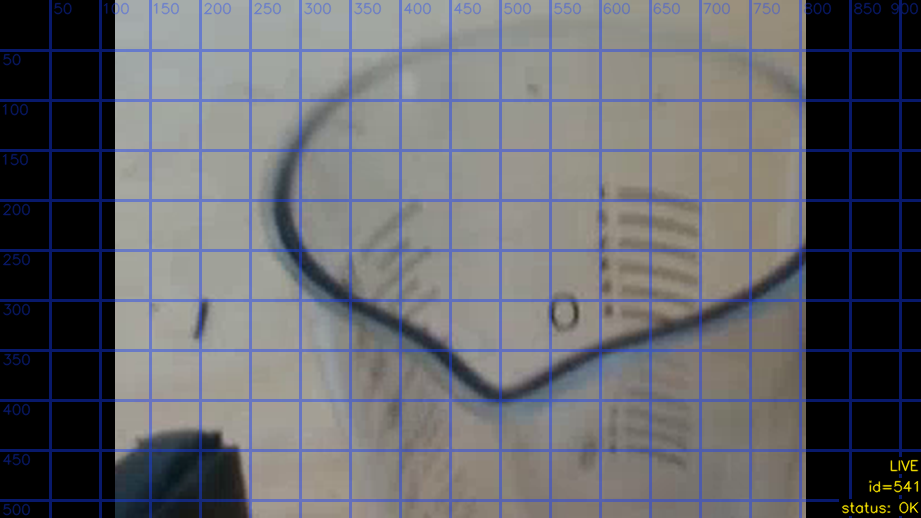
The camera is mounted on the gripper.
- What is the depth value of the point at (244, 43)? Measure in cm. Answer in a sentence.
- From where the picture was taken, the point at (244, 43) is about 37.1cm away.
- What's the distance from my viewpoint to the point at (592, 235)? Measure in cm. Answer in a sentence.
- The camera is separated from the point at (592, 235) by 14.9cm.
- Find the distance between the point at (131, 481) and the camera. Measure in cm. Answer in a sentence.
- The estimated depth of the point at (131, 481) from the camera is 10.7cm.
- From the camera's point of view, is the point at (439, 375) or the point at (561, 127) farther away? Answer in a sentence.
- Between the point at (561, 127) and the point at (439, 375), the one lying at greater depth is the point at (561, 127).
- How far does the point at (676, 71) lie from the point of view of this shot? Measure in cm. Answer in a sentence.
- In camera coordinates, the point at (676, 71) has a depth of 13.4cm.
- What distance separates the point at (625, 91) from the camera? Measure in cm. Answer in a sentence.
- The image puts the point at (625, 91) at a depth of 13.8cm.
